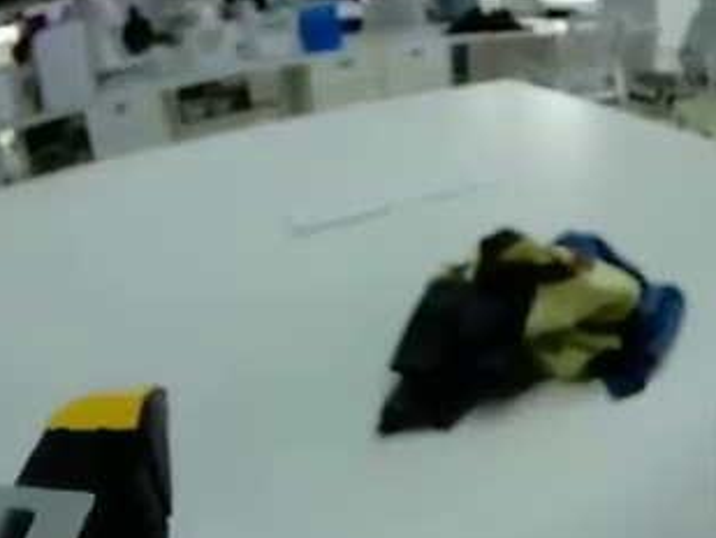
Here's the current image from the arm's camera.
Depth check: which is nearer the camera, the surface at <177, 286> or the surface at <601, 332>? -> Between the surface at <177, 286> and the surface at <601, 332>, the one that comes first in depth is the surface at <601, 332>.
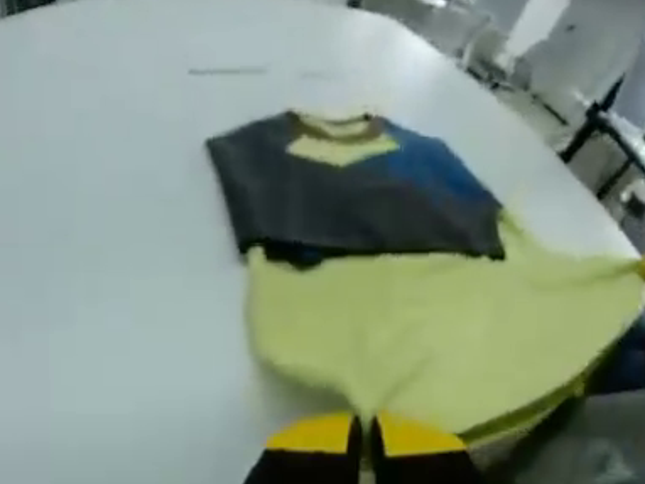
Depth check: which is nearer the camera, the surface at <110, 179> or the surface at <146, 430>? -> Between the surface at <110, 179> and the surface at <146, 430>, the one that comes first in depth is the surface at <146, 430>.
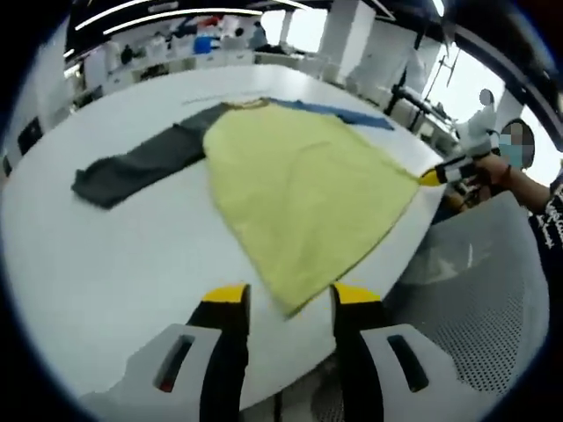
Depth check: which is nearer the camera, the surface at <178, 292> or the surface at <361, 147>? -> Between the surface at <178, 292> and the surface at <361, 147>, the one that comes first in depth is the surface at <178, 292>.
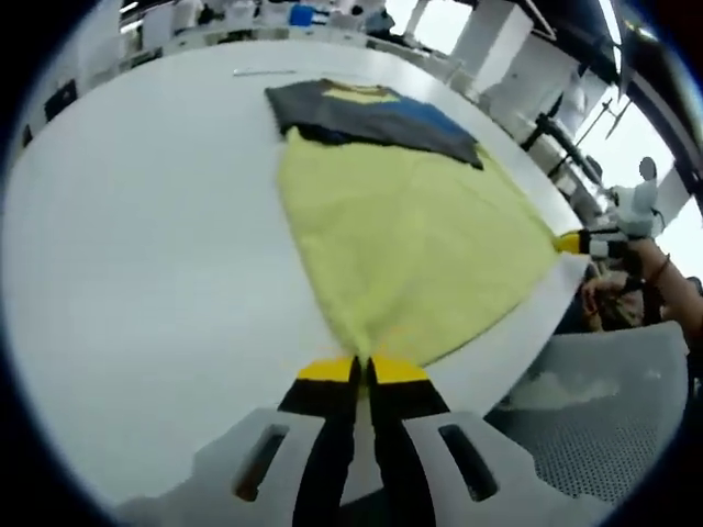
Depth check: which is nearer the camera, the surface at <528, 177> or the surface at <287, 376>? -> Between the surface at <528, 177> and the surface at <287, 376>, the one that comes first in depth is the surface at <287, 376>.
